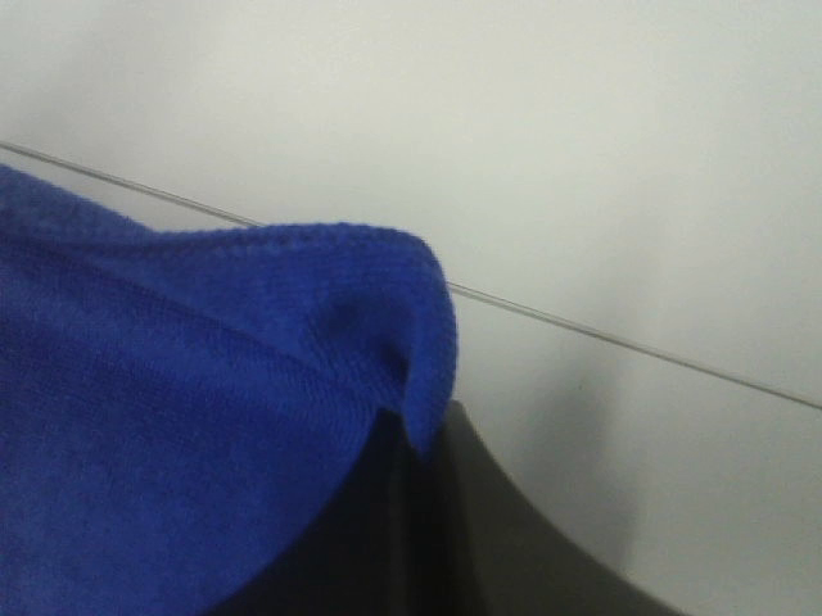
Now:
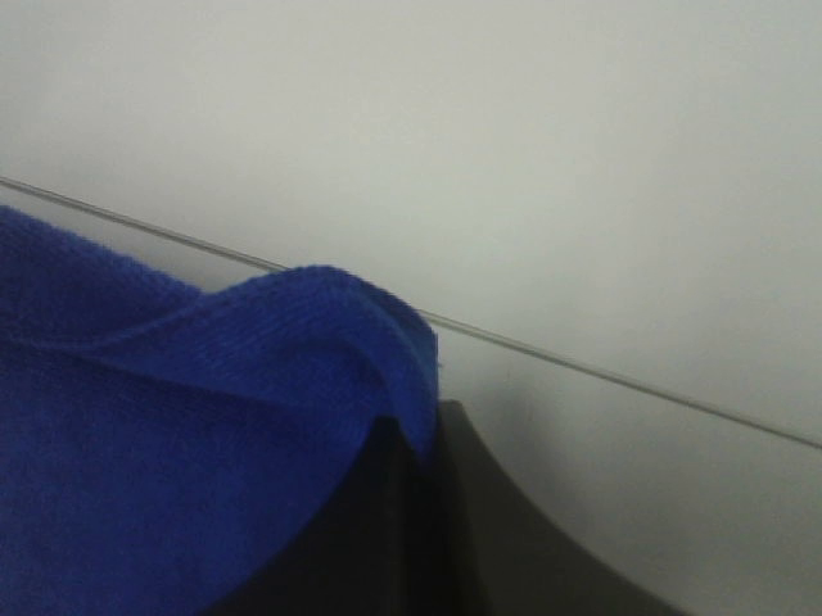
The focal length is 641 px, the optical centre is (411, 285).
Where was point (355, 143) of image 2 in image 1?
[419, 140]
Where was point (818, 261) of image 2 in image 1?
out of view
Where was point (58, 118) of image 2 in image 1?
[152, 122]
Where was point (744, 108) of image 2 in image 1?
[788, 99]
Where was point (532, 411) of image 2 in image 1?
[585, 384]
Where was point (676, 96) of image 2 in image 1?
[722, 89]
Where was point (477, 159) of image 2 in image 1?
[532, 153]
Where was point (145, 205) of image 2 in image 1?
[234, 202]
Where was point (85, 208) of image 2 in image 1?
[182, 204]
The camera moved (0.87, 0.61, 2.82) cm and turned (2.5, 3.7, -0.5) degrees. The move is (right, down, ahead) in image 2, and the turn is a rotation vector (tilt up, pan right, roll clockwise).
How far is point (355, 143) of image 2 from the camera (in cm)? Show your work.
Same point in image 1: (419, 140)
Lens distortion: small
Without the rotation = (419, 140) rotated by (-2.5, -3.7, 0.5) degrees = (379, 169)
Parallax in y = 169 − 143 = 26 px
Pixels from centre = 169 − 285 = -116 px
Depth = (focal length × move down − pixels from centre × move ahead) ÷ parallax = (641 × 0.61 − (-116) × 2.82) ÷ 26 = (391.01 − (-327.12)) ÷ 26 = 718.13 ÷ 26 = 27.6 cm
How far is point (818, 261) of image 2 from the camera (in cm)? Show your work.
Same point in image 1: out of view, so can't triangulate
Estimated depth ≈ 23.6 cm
